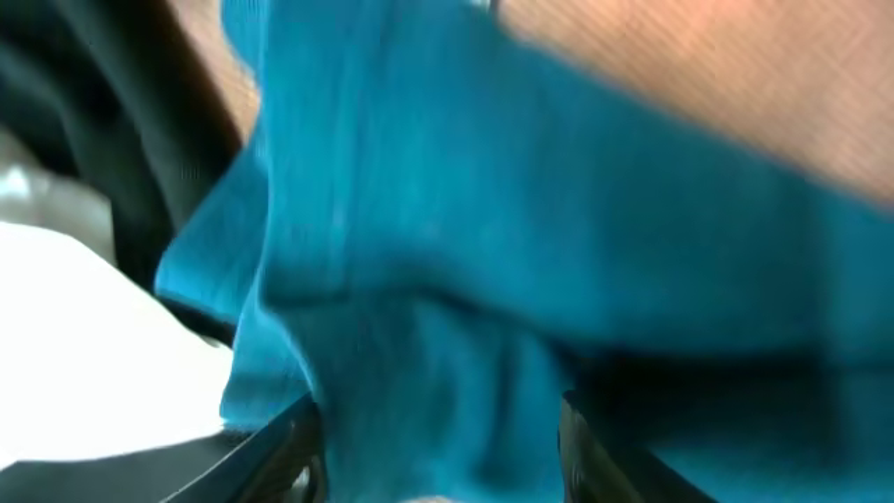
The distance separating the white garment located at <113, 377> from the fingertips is 4.7 inches.
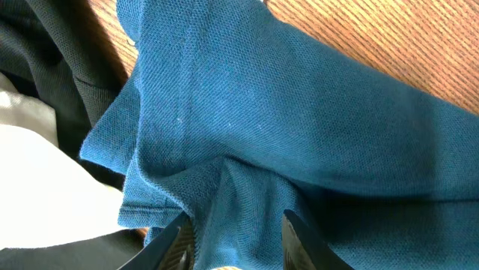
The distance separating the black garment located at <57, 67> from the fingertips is 4.7 inches.
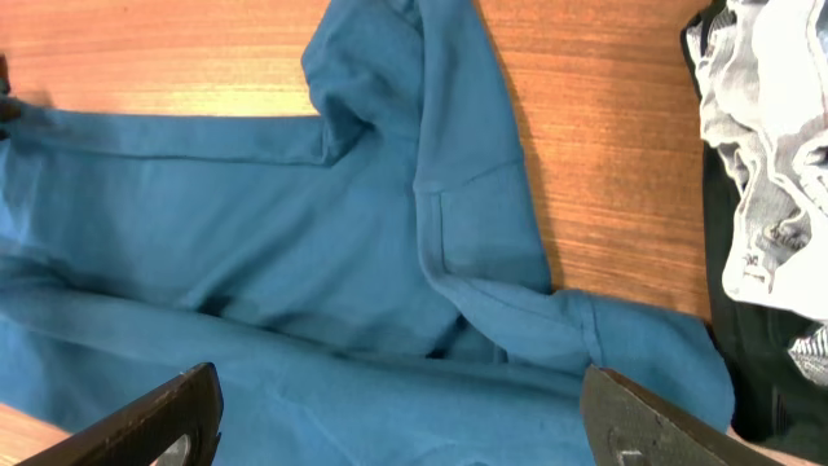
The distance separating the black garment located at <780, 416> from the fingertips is 8.3 inches.
